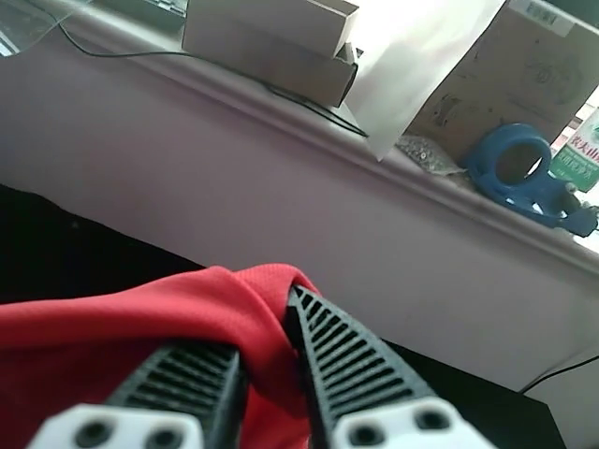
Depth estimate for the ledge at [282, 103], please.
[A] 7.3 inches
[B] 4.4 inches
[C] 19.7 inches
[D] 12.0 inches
[C] 19.7 inches
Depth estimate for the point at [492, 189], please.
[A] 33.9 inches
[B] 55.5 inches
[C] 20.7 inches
[C] 20.7 inches
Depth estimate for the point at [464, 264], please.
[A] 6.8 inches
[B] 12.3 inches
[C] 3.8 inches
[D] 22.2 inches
[D] 22.2 inches
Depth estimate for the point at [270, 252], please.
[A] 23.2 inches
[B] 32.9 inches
[A] 23.2 inches
